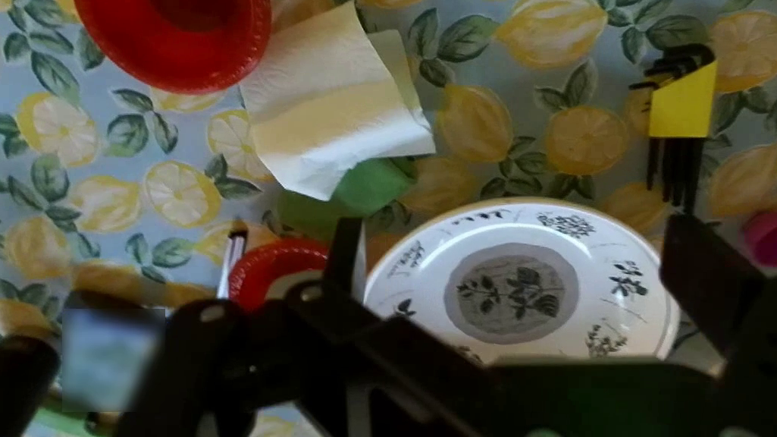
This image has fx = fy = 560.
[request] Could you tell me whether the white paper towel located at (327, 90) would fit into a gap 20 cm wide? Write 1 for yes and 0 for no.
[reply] 1
